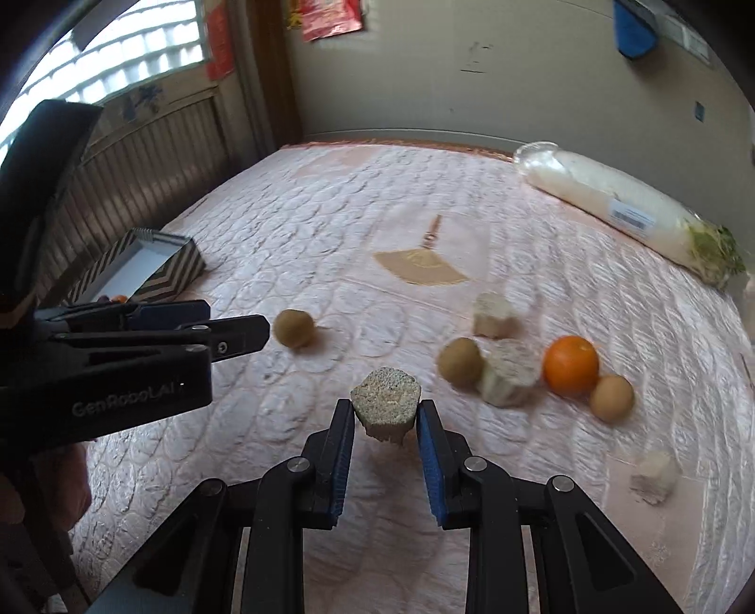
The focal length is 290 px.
### Looking at the picture, what's the actual width of the pale speckled chunk?
28 mm

### Identify the one closer to the camera: the brown fruit or the bed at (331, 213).
the brown fruit

### Estimate, in the real 3D scene, the distance from the bed to the brown fruit at (295, 327).
170 mm

